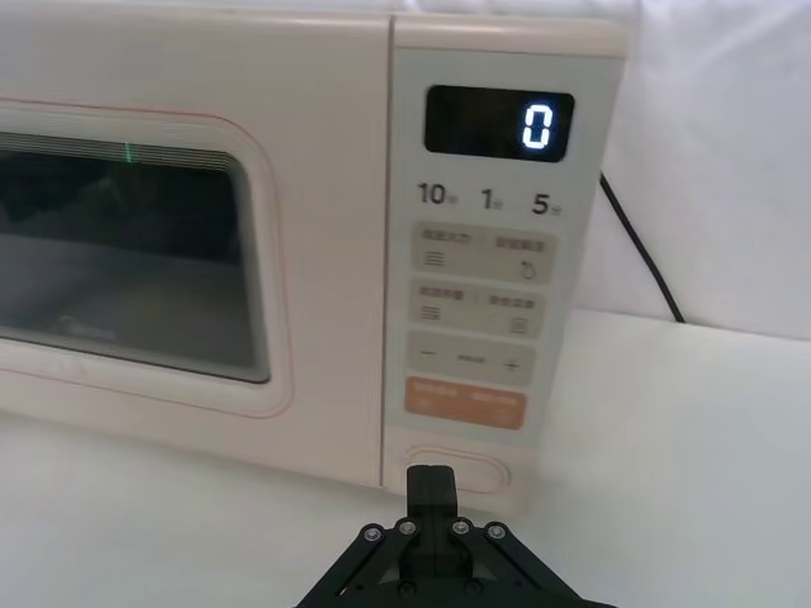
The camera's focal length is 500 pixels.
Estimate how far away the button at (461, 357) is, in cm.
22.8
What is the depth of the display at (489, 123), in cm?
17.8
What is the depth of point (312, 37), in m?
0.18
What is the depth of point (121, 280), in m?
0.26
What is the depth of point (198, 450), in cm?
30.9
